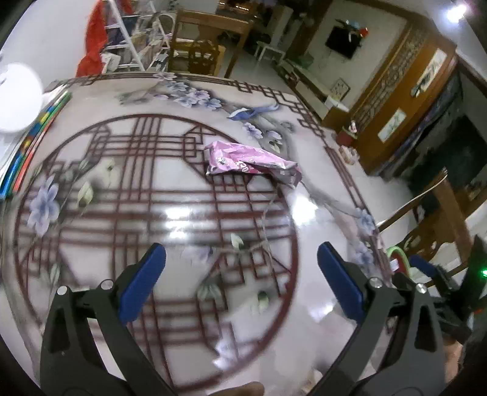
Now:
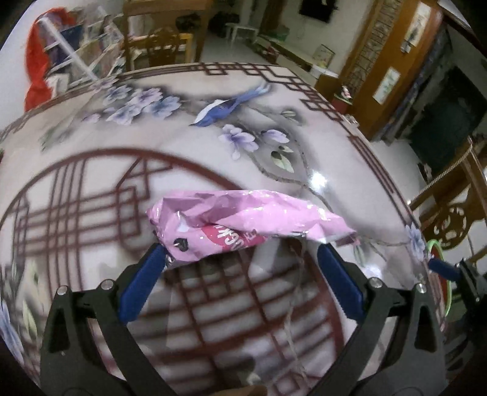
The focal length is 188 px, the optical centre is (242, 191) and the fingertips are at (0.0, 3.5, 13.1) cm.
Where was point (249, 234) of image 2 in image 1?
[251, 166]
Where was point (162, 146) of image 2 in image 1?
[210, 124]
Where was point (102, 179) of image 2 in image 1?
[173, 129]
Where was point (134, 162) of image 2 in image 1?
[194, 126]
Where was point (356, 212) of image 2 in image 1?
[316, 185]
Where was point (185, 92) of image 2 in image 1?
[224, 98]
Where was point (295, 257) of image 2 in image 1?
[272, 188]
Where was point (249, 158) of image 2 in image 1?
[256, 140]
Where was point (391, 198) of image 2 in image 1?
[348, 188]
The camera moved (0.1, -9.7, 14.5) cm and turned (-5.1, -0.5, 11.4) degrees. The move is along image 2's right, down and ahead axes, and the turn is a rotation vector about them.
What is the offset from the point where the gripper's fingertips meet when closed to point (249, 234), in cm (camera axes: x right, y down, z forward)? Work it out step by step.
Same point in image 1: (251, 166)
Lens distortion: small
Without the rotation = (251, 166) rotated by (5.1, 0.5, -11.4) degrees = (246, 147)
Parallax in y = 147 - 234 = -87 px
Pixels from centre = 147 - 191 = -44 px
Depth = (focal length * move down - pixels from centre * move ahead) / parallax = (188 * (-9.7) - (-44) * 14.5) / (-87) = (-1823.6 - (-638)) / (-87) = -1185.6 / (-87) = 13.6 cm
Right of the camera = (x - centre x) * depth / focal length = (249 - 242) * 13.6 / 188 = 0.5 cm
Down from the camera = (y - centre y) * depth / focal length = (234 - 191) * 13.6 / 188 = 3.1 cm
From the fingertips = (right, down, depth) - fingertips = (0.5, 3.1, 13.6) - (0.0, 3.5, 13.1) = (0.5, -0.4, 0.5) cm
If I closed now, would that point be between the fingertips? maybe
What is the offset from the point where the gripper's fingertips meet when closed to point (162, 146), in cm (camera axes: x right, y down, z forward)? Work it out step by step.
Same point in image 1: (210, 124)
Lens distortion: too large to triangulate
Depth by eye: about 18.5 cm
Right of the camera: about -8.6 cm
Down from the camera: about -4.8 cm
From the fingertips = (right, down, depth) - fingertips = (-8.6, -4.8, 18.5) - (0.0, 3.5, 13.1) = (-8.6, -8.3, 5.4) cm
If I closed now, would that point be between the fingertips? no
